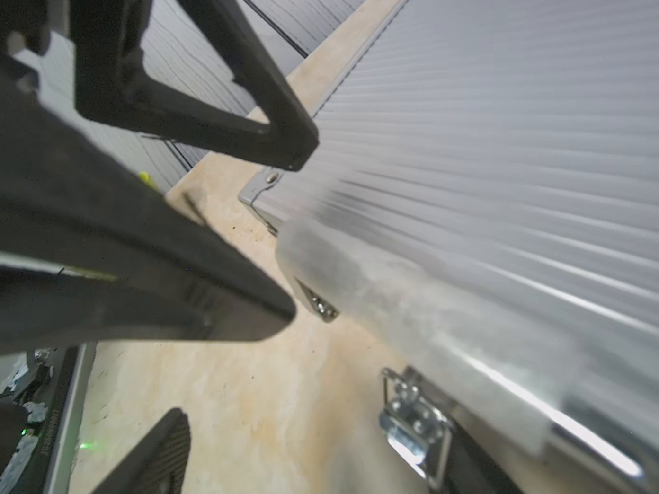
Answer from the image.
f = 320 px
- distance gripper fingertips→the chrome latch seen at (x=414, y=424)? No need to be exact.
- About 3 centimetres.
